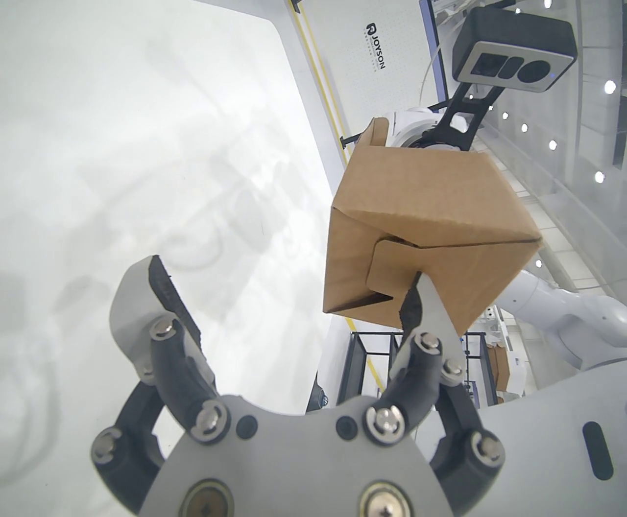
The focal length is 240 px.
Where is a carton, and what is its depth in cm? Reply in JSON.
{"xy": [443, 214], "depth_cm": 9.4}
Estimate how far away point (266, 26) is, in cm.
42.5
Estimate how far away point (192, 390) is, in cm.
6.5
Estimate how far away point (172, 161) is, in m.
0.233
